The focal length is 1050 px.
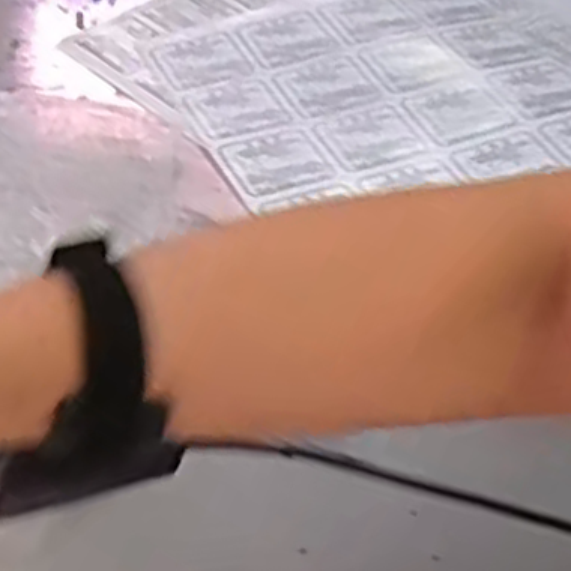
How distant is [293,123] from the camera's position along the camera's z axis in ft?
2.282

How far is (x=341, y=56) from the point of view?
0.751m

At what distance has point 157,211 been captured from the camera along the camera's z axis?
61.3 centimetres

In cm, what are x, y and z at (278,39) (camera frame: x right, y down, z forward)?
(-0.5, -17.8, 76.1)

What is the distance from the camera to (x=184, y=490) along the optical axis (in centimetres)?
45.7

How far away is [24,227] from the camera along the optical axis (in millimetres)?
576

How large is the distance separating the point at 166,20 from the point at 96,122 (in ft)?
0.495

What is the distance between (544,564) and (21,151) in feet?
1.214

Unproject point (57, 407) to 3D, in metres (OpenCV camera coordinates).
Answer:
(-0.068, 0.037, 0.312)

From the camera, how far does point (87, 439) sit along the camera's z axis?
0.318 m

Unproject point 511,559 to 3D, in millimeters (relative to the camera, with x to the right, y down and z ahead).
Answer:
(97, 118, 465)

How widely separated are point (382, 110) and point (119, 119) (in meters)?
0.177

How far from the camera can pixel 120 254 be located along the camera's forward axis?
0.336 metres

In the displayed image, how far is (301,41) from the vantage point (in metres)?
0.762

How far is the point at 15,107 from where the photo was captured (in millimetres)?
656
